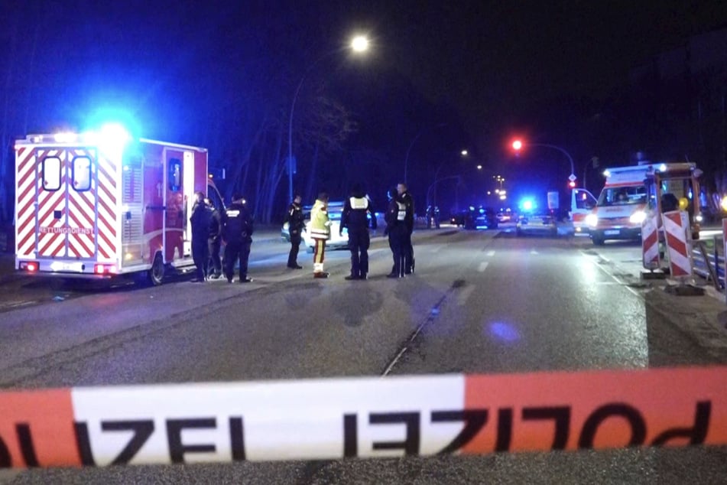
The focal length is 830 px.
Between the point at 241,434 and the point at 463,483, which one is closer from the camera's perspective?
the point at 241,434

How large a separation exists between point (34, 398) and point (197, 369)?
4.90m

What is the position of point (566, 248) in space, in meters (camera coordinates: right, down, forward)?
(7.03, 0.20, 28.83)

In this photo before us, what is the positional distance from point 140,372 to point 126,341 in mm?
1821

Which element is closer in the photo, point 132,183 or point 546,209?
point 132,183

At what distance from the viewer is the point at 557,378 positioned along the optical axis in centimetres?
330

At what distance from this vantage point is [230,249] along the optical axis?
16.2 meters

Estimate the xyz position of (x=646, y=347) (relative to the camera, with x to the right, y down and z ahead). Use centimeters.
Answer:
(307, 114, 901)

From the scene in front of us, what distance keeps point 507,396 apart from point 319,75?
39.4 m

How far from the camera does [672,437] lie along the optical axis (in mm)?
3070

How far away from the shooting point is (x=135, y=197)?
50.3ft

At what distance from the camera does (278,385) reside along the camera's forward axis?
312 centimetres

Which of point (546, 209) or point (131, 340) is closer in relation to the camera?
point (131, 340)

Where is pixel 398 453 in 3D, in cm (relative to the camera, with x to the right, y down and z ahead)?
(13, 76, 300)

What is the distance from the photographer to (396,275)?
56.2ft

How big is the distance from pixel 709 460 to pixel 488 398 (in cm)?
284

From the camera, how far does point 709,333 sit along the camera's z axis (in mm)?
10094

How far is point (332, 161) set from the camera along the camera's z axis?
70.6m

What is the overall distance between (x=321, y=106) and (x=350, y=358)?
110 ft

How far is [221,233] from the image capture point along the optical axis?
53.9ft

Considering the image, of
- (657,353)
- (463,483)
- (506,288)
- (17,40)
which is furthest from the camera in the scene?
(17,40)

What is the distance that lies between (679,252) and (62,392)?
42.7ft

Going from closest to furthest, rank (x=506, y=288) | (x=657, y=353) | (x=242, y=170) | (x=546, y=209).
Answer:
(x=657, y=353) < (x=506, y=288) < (x=242, y=170) < (x=546, y=209)
